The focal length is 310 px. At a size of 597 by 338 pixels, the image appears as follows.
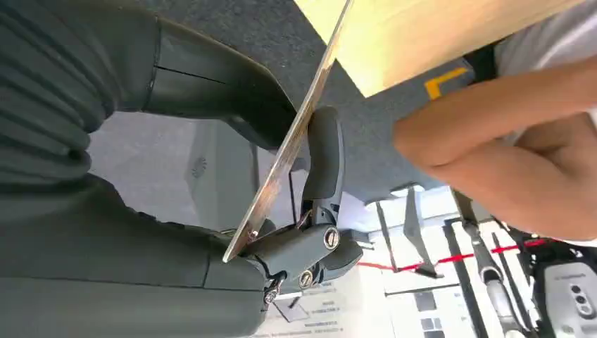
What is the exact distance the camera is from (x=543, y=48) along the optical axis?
44.0cm

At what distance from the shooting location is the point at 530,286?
1.460 meters

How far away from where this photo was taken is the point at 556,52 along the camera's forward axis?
1.411ft
